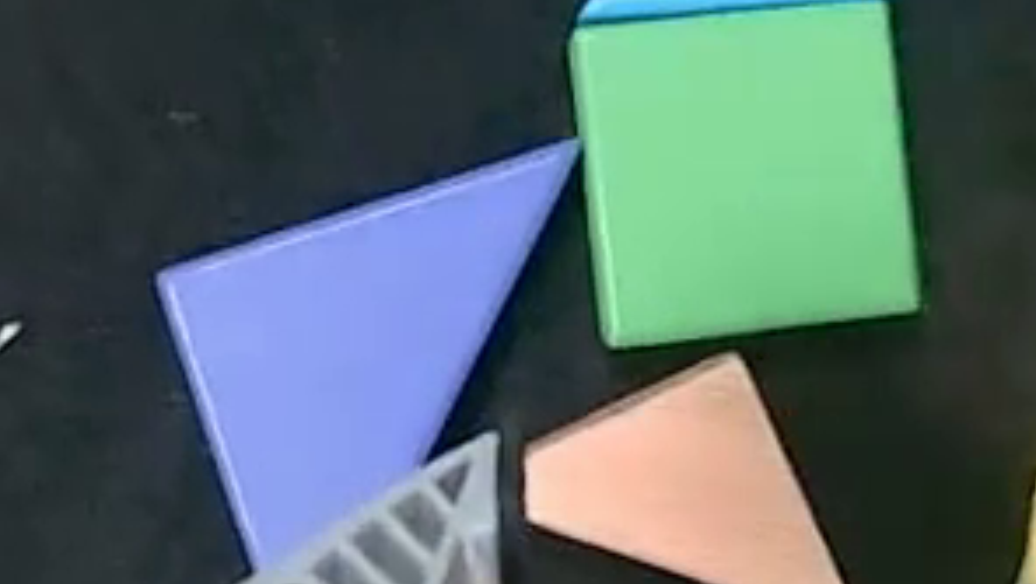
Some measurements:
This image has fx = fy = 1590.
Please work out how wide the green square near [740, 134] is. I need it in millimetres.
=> about 33 mm
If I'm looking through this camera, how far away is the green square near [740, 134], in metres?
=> about 0.165 m
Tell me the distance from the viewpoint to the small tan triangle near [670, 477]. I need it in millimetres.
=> about 165 mm
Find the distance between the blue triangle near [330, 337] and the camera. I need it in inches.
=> about 6.4 in
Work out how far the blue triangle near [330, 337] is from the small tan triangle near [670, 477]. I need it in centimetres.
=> about 3.8 cm
